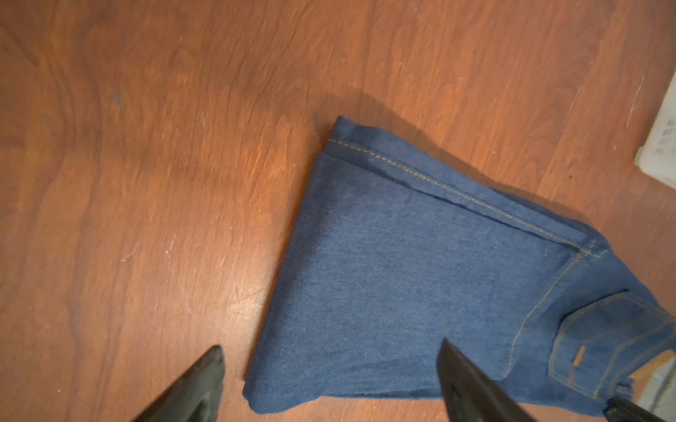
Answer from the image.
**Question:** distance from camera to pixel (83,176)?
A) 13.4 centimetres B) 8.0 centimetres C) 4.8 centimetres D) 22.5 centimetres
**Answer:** A

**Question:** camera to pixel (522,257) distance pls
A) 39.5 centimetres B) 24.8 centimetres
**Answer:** B

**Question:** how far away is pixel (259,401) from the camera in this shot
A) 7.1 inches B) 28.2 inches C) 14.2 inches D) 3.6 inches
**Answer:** A

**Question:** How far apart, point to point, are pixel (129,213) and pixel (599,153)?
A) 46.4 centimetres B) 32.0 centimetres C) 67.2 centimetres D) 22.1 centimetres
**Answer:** A

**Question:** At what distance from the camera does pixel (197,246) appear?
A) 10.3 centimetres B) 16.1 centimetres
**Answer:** B

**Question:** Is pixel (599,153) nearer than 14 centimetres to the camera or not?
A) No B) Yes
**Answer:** A

